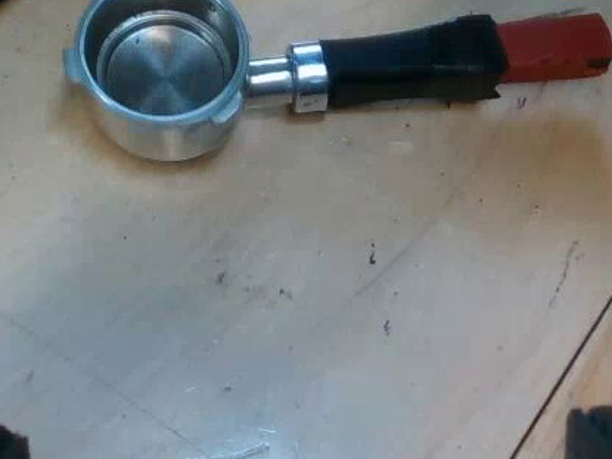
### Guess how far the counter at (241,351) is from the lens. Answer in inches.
12.2 inches

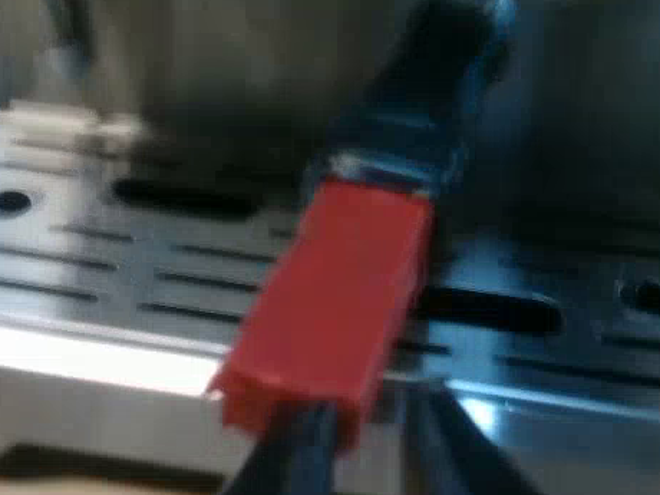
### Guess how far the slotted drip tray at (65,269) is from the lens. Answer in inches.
10.3 inches

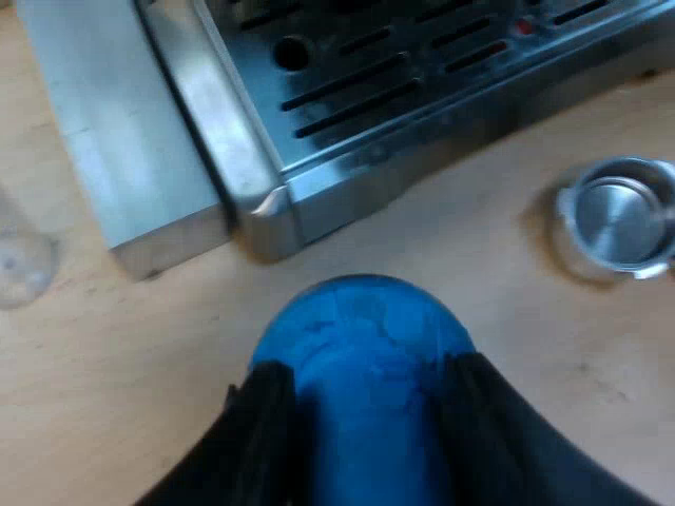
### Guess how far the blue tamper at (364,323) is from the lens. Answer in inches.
4.7 inches

